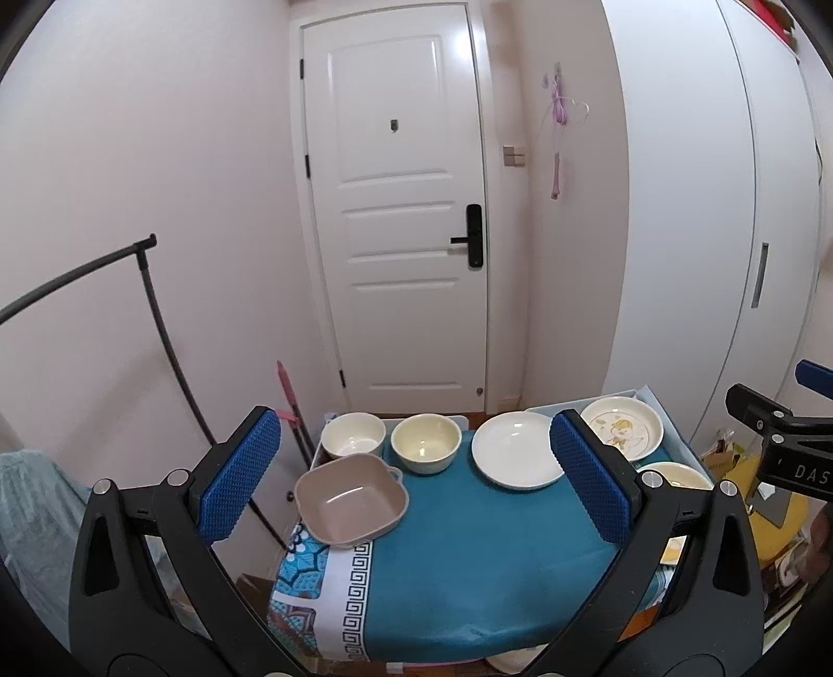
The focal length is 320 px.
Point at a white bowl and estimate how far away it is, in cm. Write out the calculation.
Position in the image: (426, 440)
Opposite edges: (391, 443), (459, 443)
Span in the image = 459 - 391 = 68 px
Physical span ≈ 12.9 cm
Depth = focal length * physical span / span in the image = 320 * 12.9 / 68 = 60.7 cm
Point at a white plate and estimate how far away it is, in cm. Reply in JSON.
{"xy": [626, 424], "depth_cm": 54.5}
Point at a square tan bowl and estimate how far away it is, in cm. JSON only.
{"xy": [351, 499], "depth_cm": 49.7}
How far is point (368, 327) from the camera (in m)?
1.548
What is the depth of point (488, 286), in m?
1.408
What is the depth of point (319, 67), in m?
1.063
